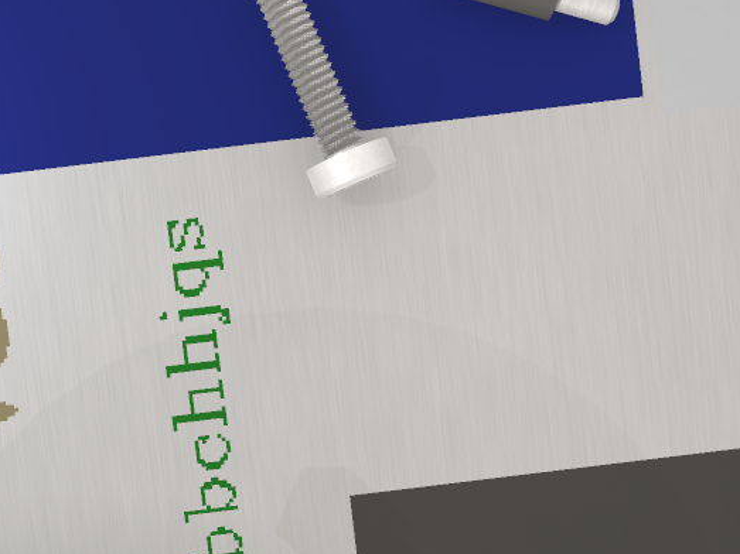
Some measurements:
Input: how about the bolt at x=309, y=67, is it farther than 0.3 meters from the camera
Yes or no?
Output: no
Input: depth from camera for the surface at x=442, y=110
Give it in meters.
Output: Somewhere near 0.183 meters.
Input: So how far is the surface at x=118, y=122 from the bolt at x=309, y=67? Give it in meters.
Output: roughly 0.037 meters
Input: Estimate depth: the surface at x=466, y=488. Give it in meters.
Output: Close to 0.186 meters.
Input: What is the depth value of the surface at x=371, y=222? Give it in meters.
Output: The camera is 0.183 meters from the surface at x=371, y=222.
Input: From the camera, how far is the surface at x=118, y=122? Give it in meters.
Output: The camera is 0.180 meters from the surface at x=118, y=122.
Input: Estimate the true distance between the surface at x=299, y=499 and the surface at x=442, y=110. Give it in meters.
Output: About 0.076 meters.
